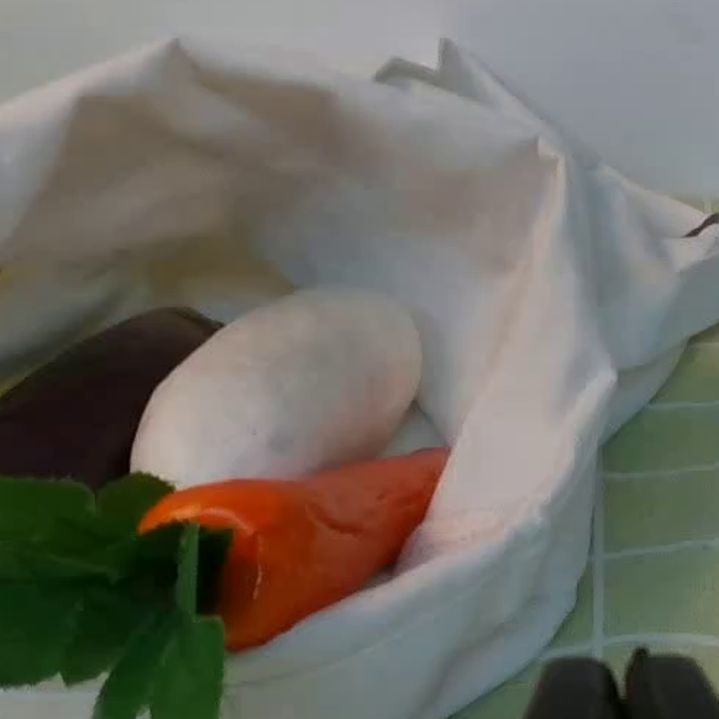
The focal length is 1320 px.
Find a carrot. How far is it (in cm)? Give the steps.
Position in the image: (320, 529)
Opposite edges: (291, 479), (311, 612)
Size in the image = √((311 − 291)² + (612 − 479)²) = 134 px
Physical size ≈ 3.2 cm
Distance from the camera = focal length × physical size ÷ size in the image = 1320 × 3.2 ÷ 134 = 31.5 cm
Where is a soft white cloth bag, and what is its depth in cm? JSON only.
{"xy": [196, 171], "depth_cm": 39.2}
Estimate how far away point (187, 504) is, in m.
0.28
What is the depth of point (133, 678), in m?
0.25
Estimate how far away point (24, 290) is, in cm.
37.5
